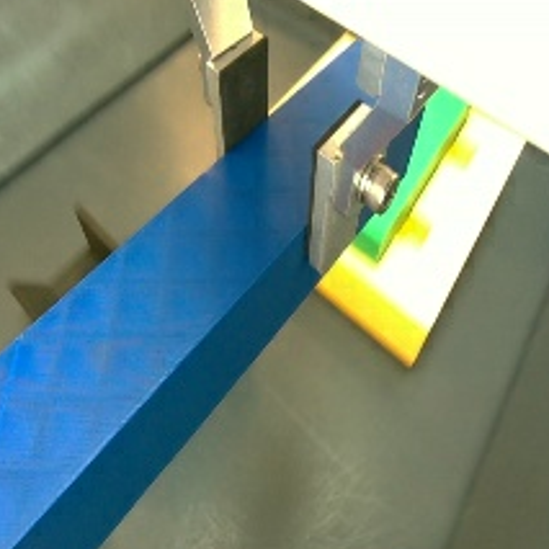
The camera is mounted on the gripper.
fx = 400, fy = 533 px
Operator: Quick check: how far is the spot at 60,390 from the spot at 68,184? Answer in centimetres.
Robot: About 44.3 cm.
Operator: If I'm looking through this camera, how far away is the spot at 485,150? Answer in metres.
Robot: It's roughly 0.427 m from the lens.
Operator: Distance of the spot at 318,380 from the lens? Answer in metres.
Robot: Depth: 0.368 m.
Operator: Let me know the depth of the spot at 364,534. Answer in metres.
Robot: It's about 0.310 m away.
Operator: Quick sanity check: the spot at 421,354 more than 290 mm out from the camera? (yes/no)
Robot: Yes
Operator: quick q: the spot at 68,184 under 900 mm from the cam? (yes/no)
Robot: Yes
